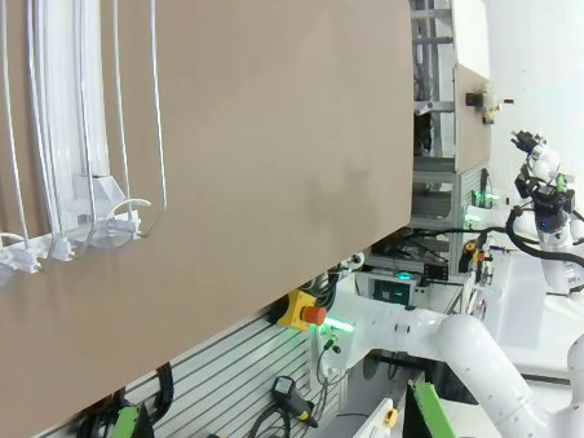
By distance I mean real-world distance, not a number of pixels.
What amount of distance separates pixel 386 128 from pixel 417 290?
89.40 inches

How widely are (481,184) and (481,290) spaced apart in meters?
0.779

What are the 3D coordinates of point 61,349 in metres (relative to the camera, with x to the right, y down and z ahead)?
(-0.210, 0.115, 0.377)

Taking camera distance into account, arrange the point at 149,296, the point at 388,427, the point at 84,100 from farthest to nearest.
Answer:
the point at 388,427, the point at 149,296, the point at 84,100

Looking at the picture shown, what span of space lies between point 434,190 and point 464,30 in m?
1.065

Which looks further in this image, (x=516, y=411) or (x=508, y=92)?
(x=508, y=92)

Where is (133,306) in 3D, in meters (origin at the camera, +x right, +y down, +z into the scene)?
(-0.162, 0.088, 0.453)

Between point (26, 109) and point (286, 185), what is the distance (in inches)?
16.11

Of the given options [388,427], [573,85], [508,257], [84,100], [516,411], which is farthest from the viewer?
[573,85]

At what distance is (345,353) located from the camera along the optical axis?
1088 millimetres

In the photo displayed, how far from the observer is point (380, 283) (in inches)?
125.09

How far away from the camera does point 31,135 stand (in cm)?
33.9

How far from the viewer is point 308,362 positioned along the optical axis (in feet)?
3.561

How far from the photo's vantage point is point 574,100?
387.9 centimetres

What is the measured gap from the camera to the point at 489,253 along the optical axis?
300.3cm

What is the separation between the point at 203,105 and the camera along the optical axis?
517mm

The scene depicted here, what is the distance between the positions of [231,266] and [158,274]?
0.416ft

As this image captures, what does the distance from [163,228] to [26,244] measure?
0.168 metres

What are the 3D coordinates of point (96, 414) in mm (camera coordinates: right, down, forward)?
(-261, 255, 545)

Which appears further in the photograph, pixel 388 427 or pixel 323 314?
pixel 388 427

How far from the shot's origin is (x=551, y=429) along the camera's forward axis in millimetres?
799

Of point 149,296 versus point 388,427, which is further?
point 388,427

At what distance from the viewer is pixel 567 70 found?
3.845m
